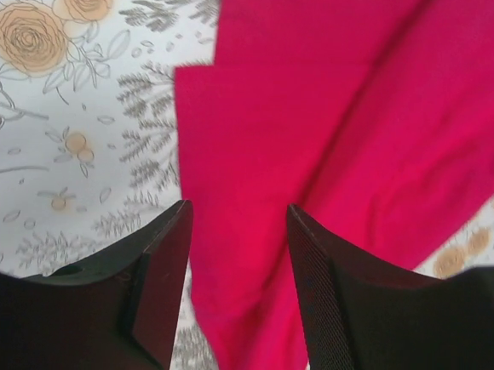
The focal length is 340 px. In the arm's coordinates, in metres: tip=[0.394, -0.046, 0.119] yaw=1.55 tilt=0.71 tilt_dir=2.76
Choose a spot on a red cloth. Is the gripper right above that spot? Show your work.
Red cloth: pixel (357, 101)
Where the gripper would land: (198, 166)
Error right in the image: about 0.123 m
Error up in the image: about 0.046 m
Image right, in the arm's axes = (cos(yaw), sin(yaw)) = (cos(1.55), sin(1.55)) = (0.021, 1.000)
Image up, in the arm's axes = (-sin(yaw), cos(yaw)) = (-1.000, 0.021)
Move = error right * image right + error up * image up = 0.123 * (0.021, 1.000) + 0.046 * (-1.000, 0.021) = (-0.043, 0.124) m
New position = tip + move = (0.394, -0.046) + (-0.043, 0.124) = (0.351, 0.078) m
Length of the move = sqrt((-0.043)^2 + 0.124^2) = 0.131 m
Lined up (within 0.02 m)? 0.131 >= 0.02, so no
